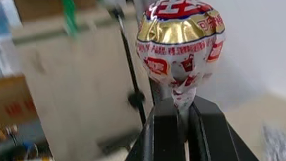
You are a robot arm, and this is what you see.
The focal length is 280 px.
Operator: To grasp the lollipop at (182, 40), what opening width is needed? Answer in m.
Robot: roughly 0.026 metres
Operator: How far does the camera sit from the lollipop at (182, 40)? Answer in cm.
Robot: Around 7.4 centimetres.
